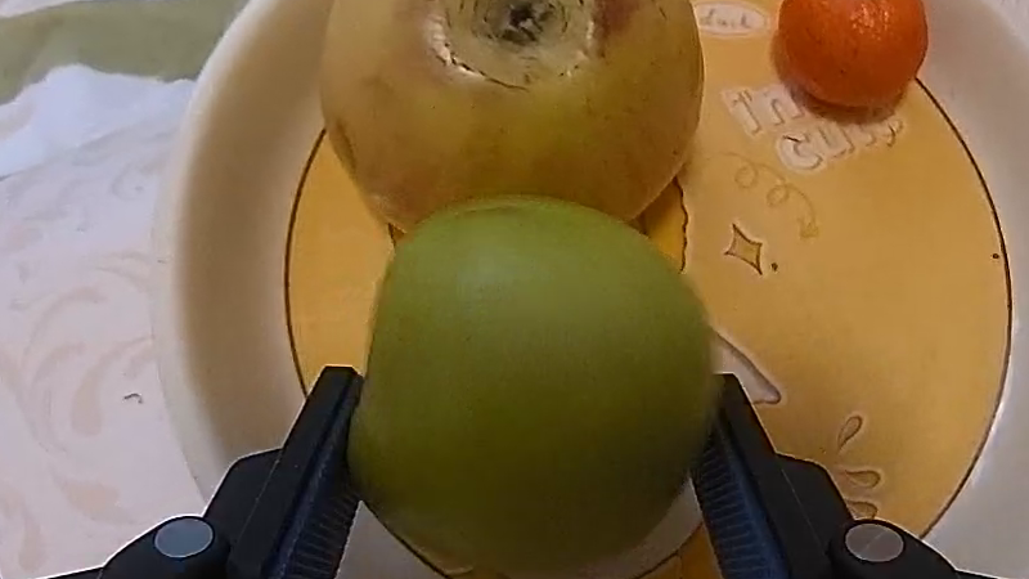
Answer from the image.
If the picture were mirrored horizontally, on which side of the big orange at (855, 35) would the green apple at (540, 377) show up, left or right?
Right.
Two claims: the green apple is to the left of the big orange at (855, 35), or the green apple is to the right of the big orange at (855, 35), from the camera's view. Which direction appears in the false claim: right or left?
Right.
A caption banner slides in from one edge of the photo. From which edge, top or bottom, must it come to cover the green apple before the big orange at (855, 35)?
Bottom.
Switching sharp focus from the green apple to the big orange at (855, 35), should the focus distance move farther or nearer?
Farther.
